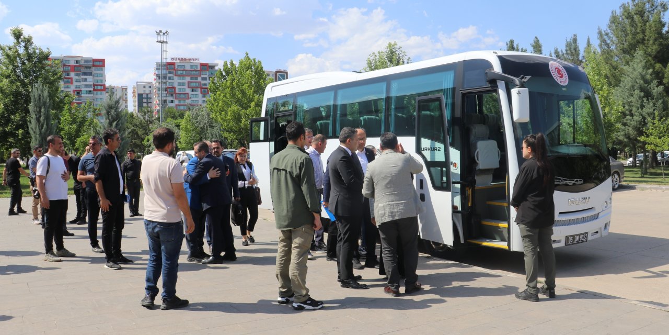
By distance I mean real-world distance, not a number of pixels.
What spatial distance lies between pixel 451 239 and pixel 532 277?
2.05 m

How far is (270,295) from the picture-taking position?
5.98 metres

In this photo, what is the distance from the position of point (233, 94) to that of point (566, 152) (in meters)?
42.9

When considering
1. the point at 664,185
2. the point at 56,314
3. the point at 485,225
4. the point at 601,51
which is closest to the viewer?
the point at 56,314

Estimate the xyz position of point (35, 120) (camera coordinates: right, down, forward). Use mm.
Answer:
(-20930, -3272, 35469)

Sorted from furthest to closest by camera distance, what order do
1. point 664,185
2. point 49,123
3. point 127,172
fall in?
point 49,123
point 664,185
point 127,172

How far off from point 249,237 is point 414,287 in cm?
461

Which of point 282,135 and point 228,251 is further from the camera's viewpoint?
point 282,135

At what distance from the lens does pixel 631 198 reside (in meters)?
18.2

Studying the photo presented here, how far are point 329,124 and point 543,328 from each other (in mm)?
7032

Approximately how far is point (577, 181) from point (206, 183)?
18.1ft

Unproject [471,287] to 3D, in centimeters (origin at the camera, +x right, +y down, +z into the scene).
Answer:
(169, 148, 626)

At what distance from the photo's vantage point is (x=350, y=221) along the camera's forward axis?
20.6 ft

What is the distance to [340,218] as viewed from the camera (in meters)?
6.32

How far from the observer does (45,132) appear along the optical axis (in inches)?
1398

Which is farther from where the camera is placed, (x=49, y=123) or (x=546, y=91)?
(x=49, y=123)

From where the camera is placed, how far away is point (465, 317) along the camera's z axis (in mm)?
5078

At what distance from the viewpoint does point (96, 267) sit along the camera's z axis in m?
7.64

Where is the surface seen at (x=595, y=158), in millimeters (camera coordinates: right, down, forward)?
(3988, -132, 7762)

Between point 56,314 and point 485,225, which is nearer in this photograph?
point 56,314

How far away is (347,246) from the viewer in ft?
20.5

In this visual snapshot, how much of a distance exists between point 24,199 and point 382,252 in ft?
67.7

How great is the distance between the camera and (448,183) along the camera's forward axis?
7.77m
